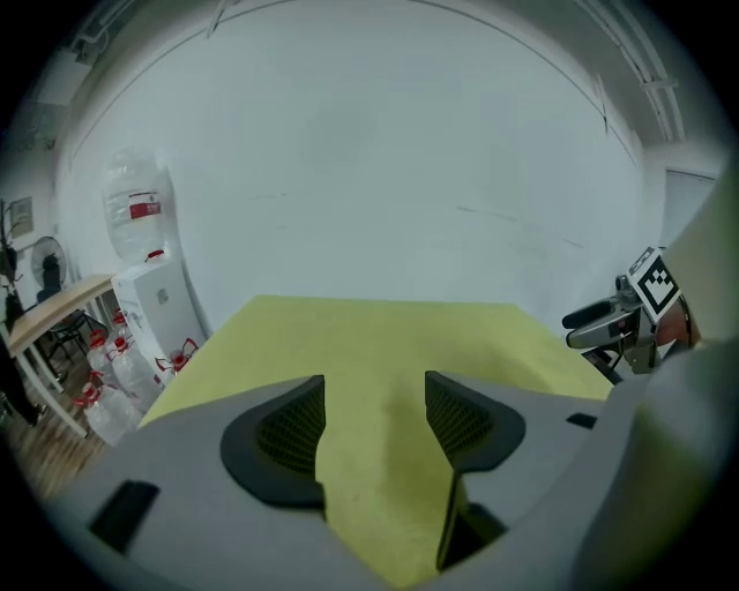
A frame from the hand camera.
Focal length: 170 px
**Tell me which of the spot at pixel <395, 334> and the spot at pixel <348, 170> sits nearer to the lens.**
the spot at pixel <395, 334>

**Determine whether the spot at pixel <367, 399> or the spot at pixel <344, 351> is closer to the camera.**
the spot at pixel <367, 399>

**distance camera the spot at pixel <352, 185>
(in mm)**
534 mm

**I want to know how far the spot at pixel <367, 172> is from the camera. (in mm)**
520 mm

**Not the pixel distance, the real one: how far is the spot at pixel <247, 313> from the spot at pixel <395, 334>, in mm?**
360 mm

